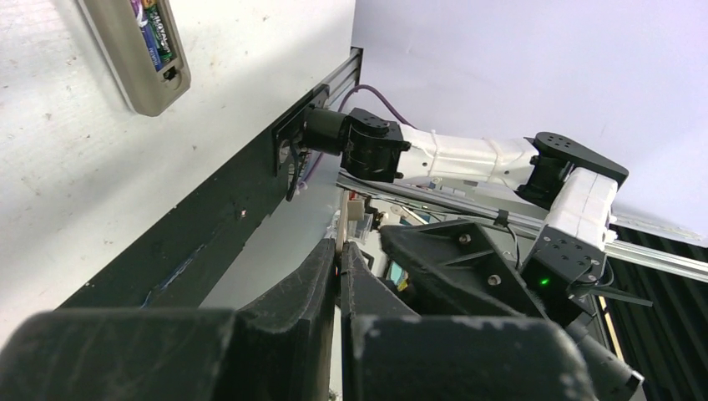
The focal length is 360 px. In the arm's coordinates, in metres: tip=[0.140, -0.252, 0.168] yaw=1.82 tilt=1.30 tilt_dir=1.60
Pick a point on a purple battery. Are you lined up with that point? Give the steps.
Purple battery: at (141, 17)
Where the gripper would land if lowered vertically: (20, 157)
Error right in the picture: about 0.089 m
Error up in the picture: about 0.017 m
Picture right, in the arm's axes = (cos(yaw), sin(yaw)) = (cos(1.82), sin(1.82)) = (-0.247, 0.969)
Picture up, in the arm's axes = (-sin(yaw), cos(yaw)) = (-0.969, -0.247)
Move = error right * picture right + error up * picture up = 0.089 * (-0.247, 0.969) + 0.017 * (-0.969, -0.247) = (-0.038, 0.082) m
Target = tip + move = (0.140, -0.252) + (-0.038, 0.082) = (0.102, -0.170) m
Distance to move = sqrt((-0.038)^2 + 0.082^2) = 0.090 m
Lined up (within 0.02 m)? 0.090 >= 0.02, so no
